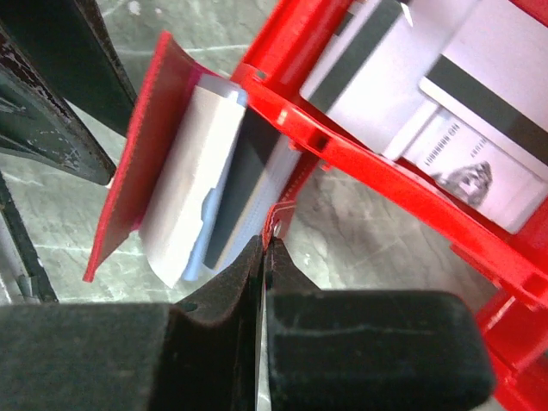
Compare the depth of point (x=397, y=143) and point (x=229, y=82); which is closer to the camera?
Answer:
Point (x=229, y=82)
Which is closer to where the photo was taken from, point (x=76, y=269) or point (x=157, y=134)?
Answer:
Point (x=157, y=134)
Range to point (x=199, y=152)?
Answer:
~145 mm
Is point (x=256, y=260) or is point (x=304, y=284) the farther one from the camera?
Answer:
Point (x=256, y=260)
